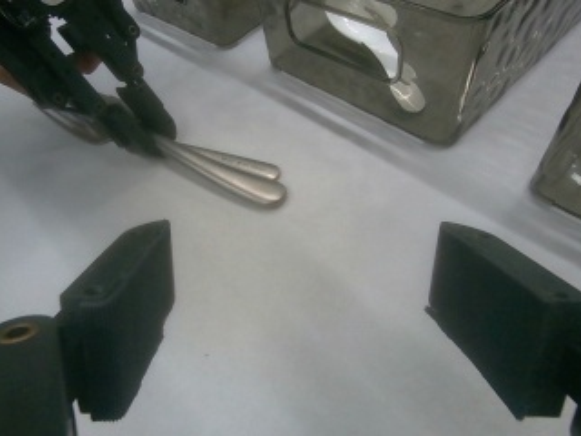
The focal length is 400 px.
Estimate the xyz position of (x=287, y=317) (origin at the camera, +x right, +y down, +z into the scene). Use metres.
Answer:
(-0.001, 0.046, 0.183)

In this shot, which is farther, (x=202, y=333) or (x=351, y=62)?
(x=351, y=62)

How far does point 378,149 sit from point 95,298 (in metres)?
0.20

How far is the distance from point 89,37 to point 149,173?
3.31 inches

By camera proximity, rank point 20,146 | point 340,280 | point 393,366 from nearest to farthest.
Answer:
point 393,366 < point 340,280 < point 20,146

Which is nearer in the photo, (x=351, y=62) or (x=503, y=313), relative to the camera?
(x=503, y=313)

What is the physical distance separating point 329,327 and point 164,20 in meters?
0.32

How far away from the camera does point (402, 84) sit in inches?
8.42

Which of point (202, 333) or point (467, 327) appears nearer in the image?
point (467, 327)

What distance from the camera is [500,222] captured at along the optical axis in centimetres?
19.7

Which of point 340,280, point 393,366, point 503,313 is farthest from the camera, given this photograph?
point 340,280

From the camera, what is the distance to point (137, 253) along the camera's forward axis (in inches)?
3.12

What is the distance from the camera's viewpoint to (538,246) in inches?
7.39

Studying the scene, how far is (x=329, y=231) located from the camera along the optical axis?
20.7cm

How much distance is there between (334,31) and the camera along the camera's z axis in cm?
22.4

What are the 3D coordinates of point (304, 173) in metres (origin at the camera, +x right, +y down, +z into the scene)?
(0.008, -0.026, 0.232)

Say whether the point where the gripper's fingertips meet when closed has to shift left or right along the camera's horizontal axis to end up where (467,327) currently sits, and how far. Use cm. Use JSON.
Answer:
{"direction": "right", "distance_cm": 3.8}

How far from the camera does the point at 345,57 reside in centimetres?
23.1

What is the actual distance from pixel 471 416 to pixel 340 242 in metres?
0.09

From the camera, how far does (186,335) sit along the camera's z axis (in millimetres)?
184

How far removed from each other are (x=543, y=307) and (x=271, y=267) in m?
0.14

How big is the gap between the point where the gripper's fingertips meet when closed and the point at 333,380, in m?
0.08

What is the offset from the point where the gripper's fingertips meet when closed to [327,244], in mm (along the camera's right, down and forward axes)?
(17, 7, 90)

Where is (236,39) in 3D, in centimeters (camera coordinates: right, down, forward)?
(-4.4, -14.7, 32.1)

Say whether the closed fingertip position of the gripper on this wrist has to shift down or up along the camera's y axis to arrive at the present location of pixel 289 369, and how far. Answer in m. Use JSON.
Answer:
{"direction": "down", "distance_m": 0.059}

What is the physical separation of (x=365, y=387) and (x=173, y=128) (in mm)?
193

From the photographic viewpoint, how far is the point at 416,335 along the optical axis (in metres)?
0.17
